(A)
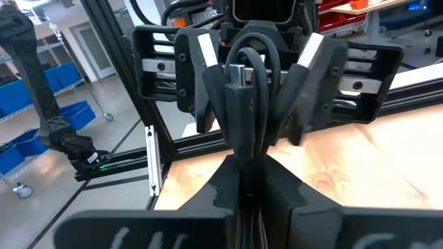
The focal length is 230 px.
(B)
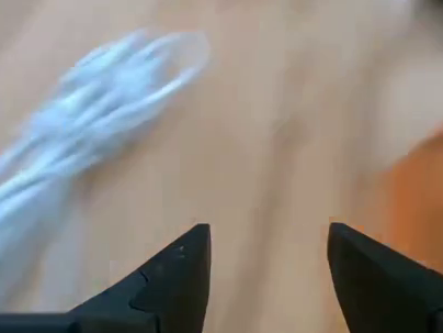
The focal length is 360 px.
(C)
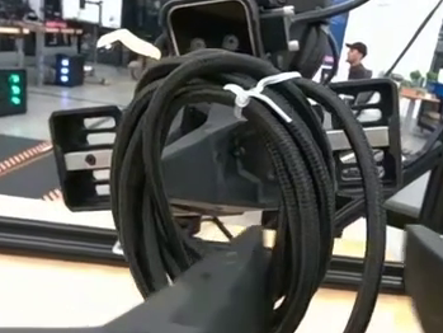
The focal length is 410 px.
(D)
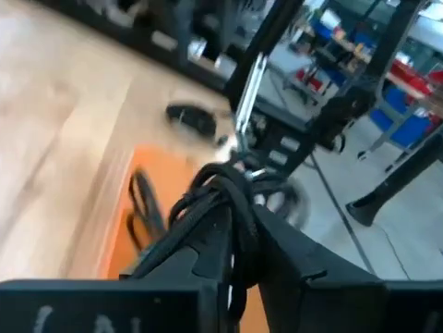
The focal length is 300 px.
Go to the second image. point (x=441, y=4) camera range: 310mm
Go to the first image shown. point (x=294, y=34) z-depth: 153mm
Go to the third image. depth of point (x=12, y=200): 716mm
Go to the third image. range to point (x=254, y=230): 101mm
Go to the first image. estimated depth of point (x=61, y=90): 2985mm
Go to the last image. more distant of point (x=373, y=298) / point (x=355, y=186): point (x=355, y=186)
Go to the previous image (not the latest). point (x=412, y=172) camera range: 519mm
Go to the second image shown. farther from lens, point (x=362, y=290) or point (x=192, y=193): point (x=192, y=193)
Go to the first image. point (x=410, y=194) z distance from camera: 287mm
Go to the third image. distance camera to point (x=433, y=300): 81mm
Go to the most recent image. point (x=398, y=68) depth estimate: 3678mm
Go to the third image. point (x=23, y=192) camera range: 2720mm
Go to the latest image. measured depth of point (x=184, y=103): 444mm
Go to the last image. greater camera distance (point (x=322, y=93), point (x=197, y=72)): point (x=322, y=93)
